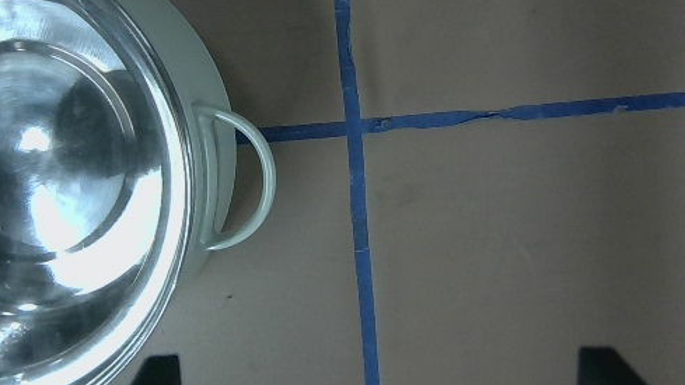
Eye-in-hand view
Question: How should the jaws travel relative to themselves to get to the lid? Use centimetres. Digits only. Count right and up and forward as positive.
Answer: -19.2, +0.8, +23.9

